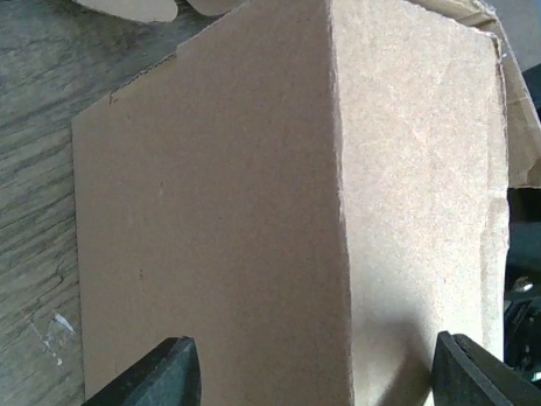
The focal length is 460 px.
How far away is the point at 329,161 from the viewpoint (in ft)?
0.273

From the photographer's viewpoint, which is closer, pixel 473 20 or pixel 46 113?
pixel 473 20

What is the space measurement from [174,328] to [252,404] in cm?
4.1

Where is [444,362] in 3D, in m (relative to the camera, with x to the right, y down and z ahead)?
(0.034, 0.031, 0.086)

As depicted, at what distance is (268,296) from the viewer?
0.322 ft

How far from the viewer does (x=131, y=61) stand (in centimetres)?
24.4

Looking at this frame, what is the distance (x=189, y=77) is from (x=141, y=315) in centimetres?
8.3

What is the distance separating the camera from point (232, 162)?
0.108 metres

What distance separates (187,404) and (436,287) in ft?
0.182

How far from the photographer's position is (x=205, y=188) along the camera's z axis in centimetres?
11.8

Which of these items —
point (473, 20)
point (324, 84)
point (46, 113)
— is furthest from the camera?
point (46, 113)

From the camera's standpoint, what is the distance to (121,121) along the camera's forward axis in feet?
0.547

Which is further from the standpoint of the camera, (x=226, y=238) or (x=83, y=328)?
(x=83, y=328)

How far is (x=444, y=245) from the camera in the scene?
0.318ft

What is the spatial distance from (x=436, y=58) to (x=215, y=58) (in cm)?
5.2

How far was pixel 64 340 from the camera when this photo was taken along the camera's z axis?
222mm

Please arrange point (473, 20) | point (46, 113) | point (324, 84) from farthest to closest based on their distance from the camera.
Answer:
point (46, 113) → point (473, 20) → point (324, 84)

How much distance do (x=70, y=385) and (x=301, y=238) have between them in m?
0.184

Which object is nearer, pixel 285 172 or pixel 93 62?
pixel 285 172

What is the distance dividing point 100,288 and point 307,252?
0.135 m

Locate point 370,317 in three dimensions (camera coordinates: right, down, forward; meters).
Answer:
(0.019, 0.021, 0.083)

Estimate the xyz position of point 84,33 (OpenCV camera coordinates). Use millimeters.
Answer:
(-91, -83, 231)

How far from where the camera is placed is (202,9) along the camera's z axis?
0.258 m
